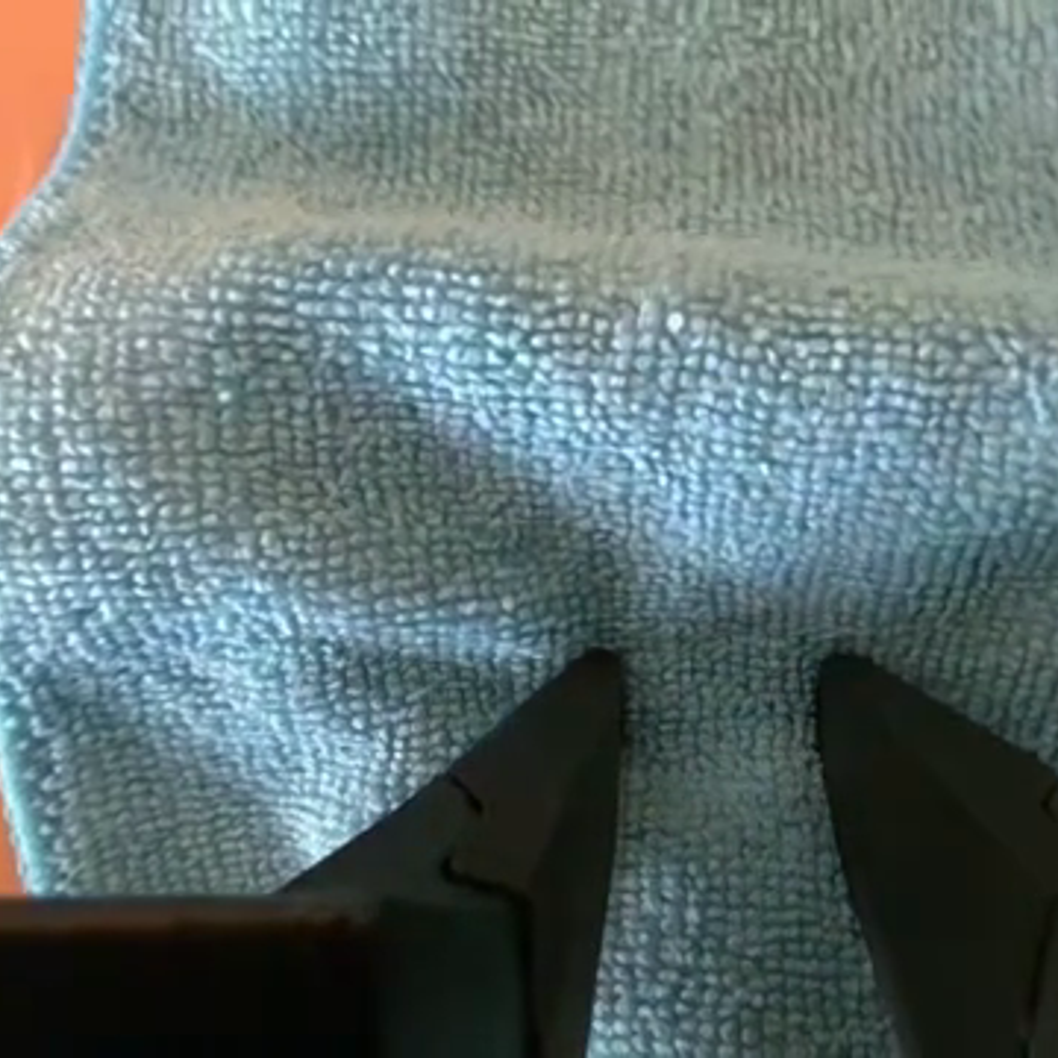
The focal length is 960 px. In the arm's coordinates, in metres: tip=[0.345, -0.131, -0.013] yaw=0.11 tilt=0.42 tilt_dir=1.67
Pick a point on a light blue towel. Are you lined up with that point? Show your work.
Light blue towel: pixel (709, 589)
Spot straight below the gripper: (732, 703)
Error right in the picture ≈ -0.004 m
Error up in the picture ≈ 0.013 m
Picture right, in the arm's axes = (cos(yaw), sin(yaw)) = (cos(0.11), sin(0.11)) = (0.994, 0.110)
Picture up, in the arm's axes = (-sin(yaw), cos(yaw)) = (-0.110, 0.994)
Move = error right * picture right + error up * picture up = -0.004 * (0.994, 0.110) + 0.013 * (-0.110, 0.994) = (-0.005, 0.012) m
New position = tip + move = (0.345, -0.131) + (-0.005, 0.012) = (0.340, -0.119) m
Length of the move = sqrt((-0.005)^2 + 0.012^2) = 0.013 m
Lined up (within 0.02 m)? 0.013 < 0.02, so yes
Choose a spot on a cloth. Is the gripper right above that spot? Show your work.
Cloth: pixel (709, 674)
Spot straight below the gripper: (732, 703)
Error right in the picture ≈ -0.004 m
Error up in the picture ≈ 0.004 m
Picture right, in the arm's axes = (cos(yaw), sin(yaw)) = (cos(0.11), sin(0.11)) = (0.994, 0.110)
Picture up, in the arm's axes = (-sin(yaw), cos(yaw)) = (-0.110, 0.994)
Move = error right * picture right + error up * picture up = -0.004 * (0.994, 0.110) + 0.004 * (-0.110, 0.994) = (-0.004, 0.004) m
New position = tip + move = (0.345, -0.131) + (-0.004, 0.004) = (0.341, -0.127) m
Length of the move = sqrt((-0.004)^2 + 0.004^2) = 0.006 m
Lined up (within 0.02 m)? 0.006 < 0.02, so yes
